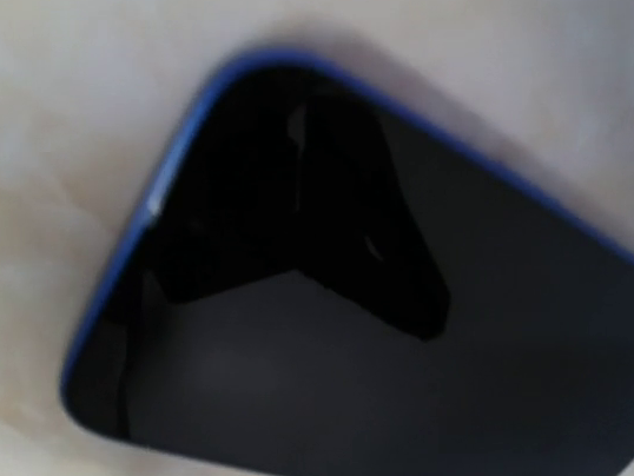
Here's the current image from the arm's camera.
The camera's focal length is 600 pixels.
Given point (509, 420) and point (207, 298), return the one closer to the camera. That would be point (207, 298).
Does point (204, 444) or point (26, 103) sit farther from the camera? Looks like point (204, 444).
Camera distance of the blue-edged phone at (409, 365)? 113 millimetres.
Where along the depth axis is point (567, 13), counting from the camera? I'd estimate 95 millimetres.
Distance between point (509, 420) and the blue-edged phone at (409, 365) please Somewhere around 36 millimetres.
